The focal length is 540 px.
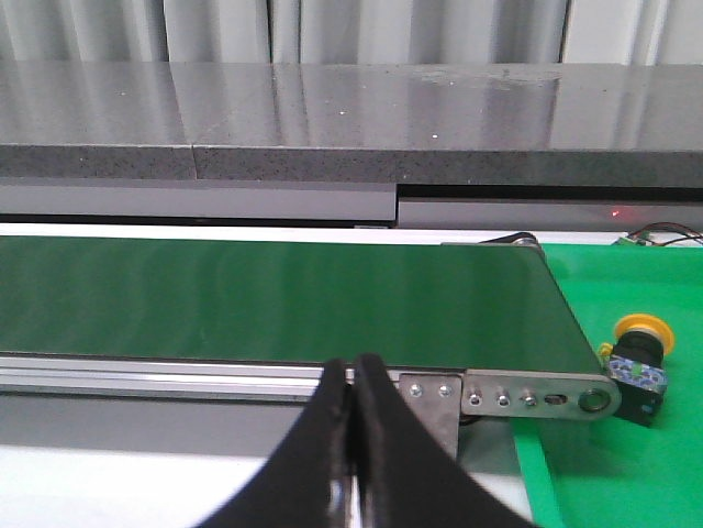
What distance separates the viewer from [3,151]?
1.998ft

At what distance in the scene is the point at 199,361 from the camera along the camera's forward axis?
30.7 centimetres

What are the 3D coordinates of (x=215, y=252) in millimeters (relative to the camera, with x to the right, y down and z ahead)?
(-110, 0, 423)

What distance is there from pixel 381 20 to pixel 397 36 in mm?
46

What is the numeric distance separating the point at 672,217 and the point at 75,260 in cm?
59.0

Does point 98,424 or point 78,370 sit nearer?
point 78,370

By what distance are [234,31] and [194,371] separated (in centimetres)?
101.3

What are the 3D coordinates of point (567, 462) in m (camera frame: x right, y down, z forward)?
(0.124, 0.123, 0.318)

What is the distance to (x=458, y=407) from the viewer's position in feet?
0.975

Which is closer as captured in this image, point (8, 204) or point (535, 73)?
point (8, 204)

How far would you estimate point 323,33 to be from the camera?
1.153 meters

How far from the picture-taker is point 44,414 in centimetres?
36.8

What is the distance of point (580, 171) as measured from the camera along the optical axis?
1.859ft

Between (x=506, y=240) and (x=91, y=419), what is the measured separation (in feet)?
1.095

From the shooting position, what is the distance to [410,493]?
68 millimetres

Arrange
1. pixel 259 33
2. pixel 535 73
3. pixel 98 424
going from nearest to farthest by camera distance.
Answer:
pixel 98 424, pixel 535 73, pixel 259 33

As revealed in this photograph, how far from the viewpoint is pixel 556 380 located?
0.283 m
